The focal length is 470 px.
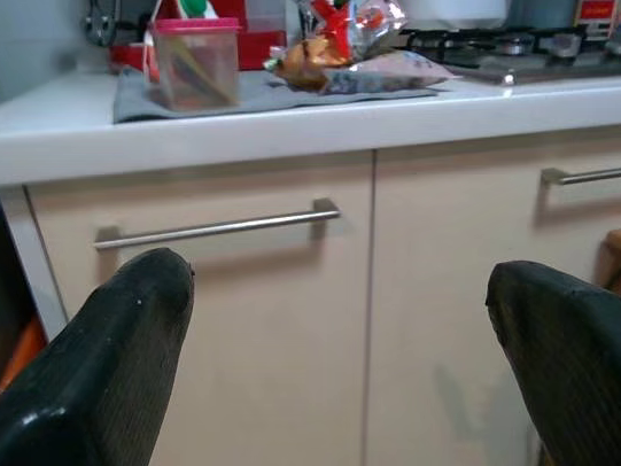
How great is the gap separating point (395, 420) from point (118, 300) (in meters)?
0.599

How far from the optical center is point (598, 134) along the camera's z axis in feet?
1.594

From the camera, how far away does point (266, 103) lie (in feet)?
1.332

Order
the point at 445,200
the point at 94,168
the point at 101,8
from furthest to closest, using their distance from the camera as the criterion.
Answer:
the point at 101,8
the point at 445,200
the point at 94,168

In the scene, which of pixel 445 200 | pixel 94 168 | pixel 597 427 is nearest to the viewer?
pixel 597 427

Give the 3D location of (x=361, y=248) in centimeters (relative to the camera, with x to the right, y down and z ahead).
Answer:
(5.1, 1.6, 47.5)

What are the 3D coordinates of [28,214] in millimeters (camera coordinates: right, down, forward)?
(-225, -15, 371)

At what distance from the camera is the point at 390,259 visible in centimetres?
49.1

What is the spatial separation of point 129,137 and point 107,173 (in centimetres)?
3.4

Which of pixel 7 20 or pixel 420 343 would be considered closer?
pixel 420 343

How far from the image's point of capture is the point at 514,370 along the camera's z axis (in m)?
0.094

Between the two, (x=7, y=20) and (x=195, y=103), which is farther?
(x=7, y=20)

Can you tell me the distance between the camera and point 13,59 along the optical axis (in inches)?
32.56

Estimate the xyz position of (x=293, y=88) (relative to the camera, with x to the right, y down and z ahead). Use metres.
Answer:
(-0.017, -0.140, 0.452)

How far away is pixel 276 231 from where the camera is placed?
436mm

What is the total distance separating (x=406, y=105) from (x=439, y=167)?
7.6 cm

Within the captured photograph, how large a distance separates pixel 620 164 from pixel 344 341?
0.362 metres

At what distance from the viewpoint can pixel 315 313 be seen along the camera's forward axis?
1.628 ft

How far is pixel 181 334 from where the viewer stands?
9.5cm

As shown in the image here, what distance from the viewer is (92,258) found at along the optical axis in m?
0.401

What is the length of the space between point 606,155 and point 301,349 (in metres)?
0.392

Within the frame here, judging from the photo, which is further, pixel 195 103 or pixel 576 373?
pixel 195 103

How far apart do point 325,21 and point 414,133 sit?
142 mm
